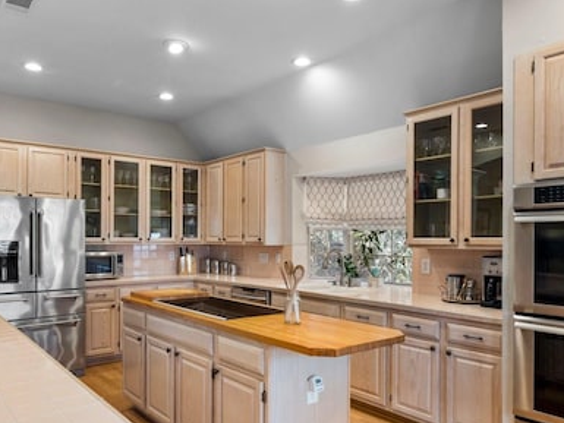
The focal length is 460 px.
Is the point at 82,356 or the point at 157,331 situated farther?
the point at 82,356

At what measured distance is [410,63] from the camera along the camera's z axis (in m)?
3.63

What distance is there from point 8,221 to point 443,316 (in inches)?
149

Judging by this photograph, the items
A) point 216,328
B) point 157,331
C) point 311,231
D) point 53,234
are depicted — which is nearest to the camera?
point 216,328

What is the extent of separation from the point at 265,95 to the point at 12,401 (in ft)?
13.2

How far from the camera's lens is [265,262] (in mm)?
5454

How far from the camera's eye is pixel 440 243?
350 cm

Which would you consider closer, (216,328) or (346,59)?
(216,328)

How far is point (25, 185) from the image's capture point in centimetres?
457

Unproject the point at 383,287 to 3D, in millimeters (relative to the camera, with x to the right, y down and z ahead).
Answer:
(936, 719, 4372)

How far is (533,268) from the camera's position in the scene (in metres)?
2.58

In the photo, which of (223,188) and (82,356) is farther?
(223,188)

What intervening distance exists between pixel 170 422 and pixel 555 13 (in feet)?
10.8

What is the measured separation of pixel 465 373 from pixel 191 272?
376cm

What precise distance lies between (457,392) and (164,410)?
193 cm

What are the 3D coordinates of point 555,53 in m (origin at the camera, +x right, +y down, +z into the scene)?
(1.42, -0.82, 2.53)

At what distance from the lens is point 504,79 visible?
9.10 feet

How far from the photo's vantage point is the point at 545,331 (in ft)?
8.20

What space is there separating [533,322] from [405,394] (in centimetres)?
115

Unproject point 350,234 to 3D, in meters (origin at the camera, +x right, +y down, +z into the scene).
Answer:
(0.73, 0.26, 5.06)

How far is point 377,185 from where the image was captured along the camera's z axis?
478 centimetres

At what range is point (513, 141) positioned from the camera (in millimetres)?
2703

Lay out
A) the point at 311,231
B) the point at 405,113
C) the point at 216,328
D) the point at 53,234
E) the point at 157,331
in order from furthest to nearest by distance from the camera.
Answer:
the point at 311,231, the point at 53,234, the point at 405,113, the point at 157,331, the point at 216,328
